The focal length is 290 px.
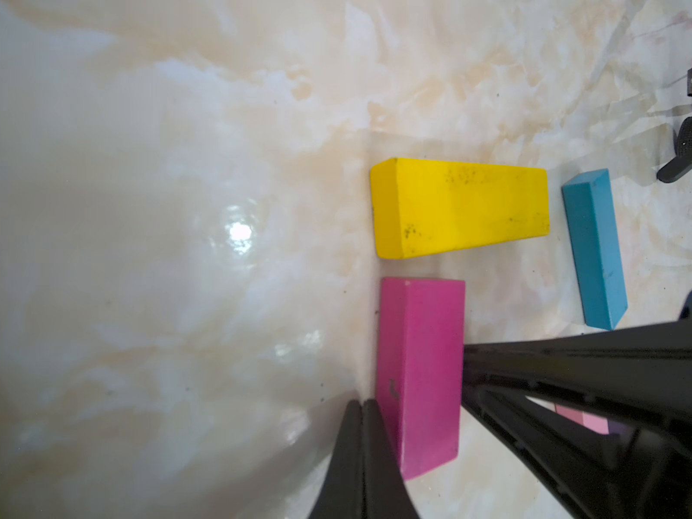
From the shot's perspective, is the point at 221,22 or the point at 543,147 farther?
the point at 543,147

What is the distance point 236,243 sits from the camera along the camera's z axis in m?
0.08

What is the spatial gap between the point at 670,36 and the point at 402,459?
44.1cm

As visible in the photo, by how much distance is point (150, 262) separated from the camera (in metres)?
0.07

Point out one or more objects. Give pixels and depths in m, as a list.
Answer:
- counter (131,224): 0.069 m
- long yellow block (460,207): 0.099 m
- teal block (595,248): 0.161 m

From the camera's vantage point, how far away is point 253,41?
0.08 metres

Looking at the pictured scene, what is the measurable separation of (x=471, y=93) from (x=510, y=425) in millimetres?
125

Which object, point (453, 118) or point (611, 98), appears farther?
point (611, 98)

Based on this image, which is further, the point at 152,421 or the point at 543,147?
the point at 543,147

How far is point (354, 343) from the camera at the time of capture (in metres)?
0.10

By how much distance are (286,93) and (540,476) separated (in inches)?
5.64

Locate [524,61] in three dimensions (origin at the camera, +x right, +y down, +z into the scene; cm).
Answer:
(9.3, -9.6, 14.3)

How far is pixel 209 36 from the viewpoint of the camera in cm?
7.5

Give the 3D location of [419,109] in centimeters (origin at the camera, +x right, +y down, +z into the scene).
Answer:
(2.9, -5.4, 10.9)

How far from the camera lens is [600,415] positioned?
7.8cm

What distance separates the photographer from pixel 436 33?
11.3 cm

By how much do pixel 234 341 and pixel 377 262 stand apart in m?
0.05

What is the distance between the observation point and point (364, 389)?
3.95 inches
